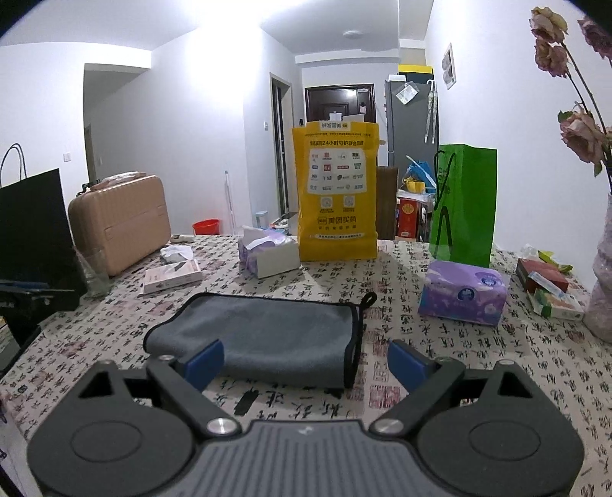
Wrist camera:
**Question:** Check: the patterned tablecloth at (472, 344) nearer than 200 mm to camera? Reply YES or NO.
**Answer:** NO

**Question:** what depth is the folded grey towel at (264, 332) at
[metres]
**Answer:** 0.391 m

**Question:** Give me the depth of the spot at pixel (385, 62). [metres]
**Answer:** 3.583 m

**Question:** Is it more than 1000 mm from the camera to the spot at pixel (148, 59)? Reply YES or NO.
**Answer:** YES

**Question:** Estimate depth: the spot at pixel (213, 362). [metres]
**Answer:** 0.119 m

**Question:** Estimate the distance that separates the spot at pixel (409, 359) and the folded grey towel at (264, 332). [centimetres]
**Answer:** 30.5 cm

